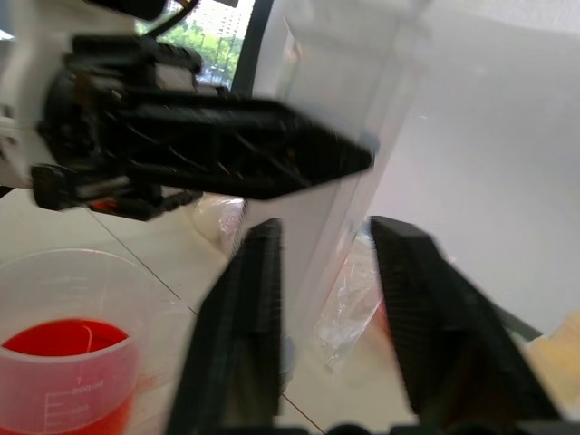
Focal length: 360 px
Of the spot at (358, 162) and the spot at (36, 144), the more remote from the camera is the spot at (36, 144).
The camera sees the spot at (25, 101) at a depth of 11.0 cm.
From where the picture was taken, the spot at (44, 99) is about 11.3 cm away.
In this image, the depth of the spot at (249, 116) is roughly 9.6 cm.
